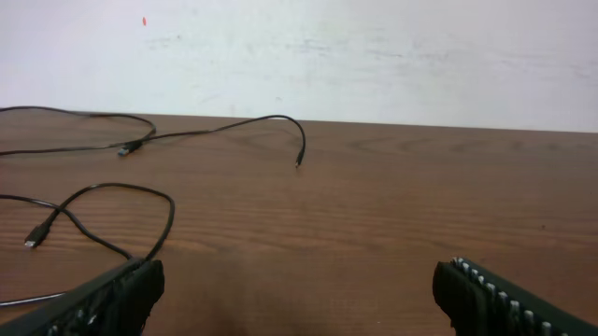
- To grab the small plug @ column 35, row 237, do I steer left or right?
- left
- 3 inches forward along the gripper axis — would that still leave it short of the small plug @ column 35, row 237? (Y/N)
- Y
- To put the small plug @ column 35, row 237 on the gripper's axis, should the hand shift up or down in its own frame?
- down
